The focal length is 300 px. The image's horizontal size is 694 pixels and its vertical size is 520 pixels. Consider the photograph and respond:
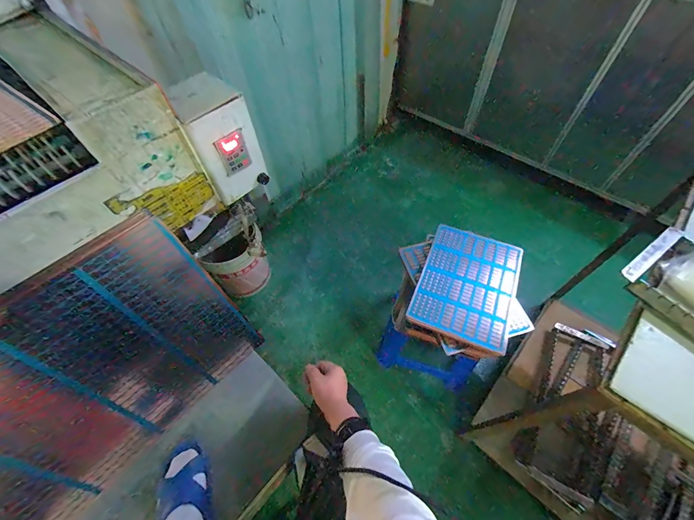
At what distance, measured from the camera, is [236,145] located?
2.035 ft

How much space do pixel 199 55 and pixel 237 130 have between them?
613 millimetres

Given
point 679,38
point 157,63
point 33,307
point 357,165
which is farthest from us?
point 357,165

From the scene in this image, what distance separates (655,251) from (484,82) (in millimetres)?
1404

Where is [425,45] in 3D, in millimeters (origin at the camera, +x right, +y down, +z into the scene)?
(418, -1139, 1618)

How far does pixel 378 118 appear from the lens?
184.3 centimetres

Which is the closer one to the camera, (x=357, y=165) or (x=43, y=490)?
(x=43, y=490)

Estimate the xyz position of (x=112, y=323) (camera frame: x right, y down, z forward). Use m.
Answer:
(-0.462, 0.125, 0.595)

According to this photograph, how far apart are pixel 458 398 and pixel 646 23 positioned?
1.541 meters

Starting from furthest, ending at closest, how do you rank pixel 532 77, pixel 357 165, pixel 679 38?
pixel 357 165
pixel 532 77
pixel 679 38

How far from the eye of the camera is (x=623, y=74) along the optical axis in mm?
1274

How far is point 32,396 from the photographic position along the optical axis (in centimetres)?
54.4

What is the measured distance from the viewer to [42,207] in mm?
471

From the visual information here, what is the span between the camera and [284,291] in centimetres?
152.0

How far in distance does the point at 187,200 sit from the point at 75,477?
0.621 meters

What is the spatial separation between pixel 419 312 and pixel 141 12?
1.000m

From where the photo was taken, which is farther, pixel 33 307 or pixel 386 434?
pixel 386 434

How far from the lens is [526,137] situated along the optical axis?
161.3 centimetres

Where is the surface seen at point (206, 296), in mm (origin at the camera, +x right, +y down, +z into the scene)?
(-326, 85, 702)

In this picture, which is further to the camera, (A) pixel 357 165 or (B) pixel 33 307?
(A) pixel 357 165

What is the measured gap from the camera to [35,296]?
0.513 metres

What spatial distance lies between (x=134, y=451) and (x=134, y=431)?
50 millimetres

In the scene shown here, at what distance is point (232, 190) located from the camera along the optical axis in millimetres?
689
